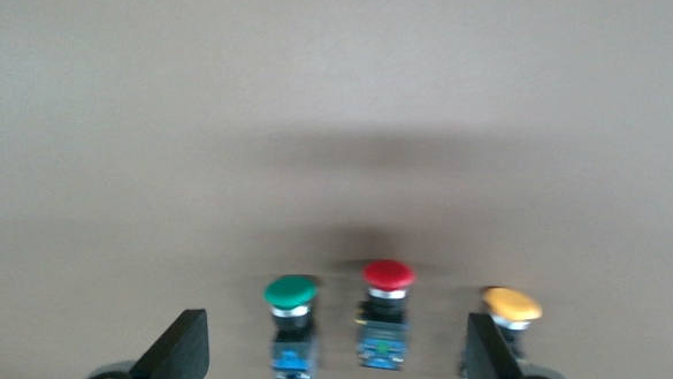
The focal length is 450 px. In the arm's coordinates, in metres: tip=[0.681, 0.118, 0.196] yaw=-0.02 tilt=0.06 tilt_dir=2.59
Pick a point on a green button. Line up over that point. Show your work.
Green button: pixel (291, 328)
Where the gripper would land: (366, 215)
Error right in the image ~ -0.057 m
Error up in the image ~ -0.083 m
Image right, in the arm's axes = (cos(yaw), sin(yaw)) = (cos(-0.02), sin(-0.02)) = (1.000, -0.020)
Image up, in the arm's axes = (-sin(yaw), cos(yaw)) = (0.020, 1.000)
Move = error right * image right + error up * image up = -0.057 * (1.000, -0.020) + (-0.083) * (0.020, 1.000) = (-0.059, -0.082) m
Target = tip + move = (0.681, 0.118) + (-0.059, -0.082) = (0.622, 0.036) m
Length of the move = sqrt((-0.059)**2 + (-0.082)**2) = 0.101 m
Already lined up (within 0.02 m)? 0.101 >= 0.02, so no
